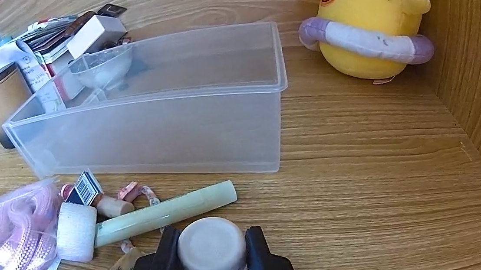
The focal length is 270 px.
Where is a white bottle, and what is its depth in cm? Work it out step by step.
Pixel: (211, 250)
Endpoints: (182, 263), (245, 261)
Size in the image = √((245 − 182)² + (263 − 261)²) = 63 px
Real size ≈ 2.5 cm
Depth = focal length × real size ÷ size in the image = 270 × 2.5 ÷ 63 = 10.7 cm
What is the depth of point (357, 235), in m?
0.146
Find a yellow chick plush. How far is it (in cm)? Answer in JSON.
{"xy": [373, 0], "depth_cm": 18.1}
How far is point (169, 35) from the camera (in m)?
0.280
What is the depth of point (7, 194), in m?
0.201
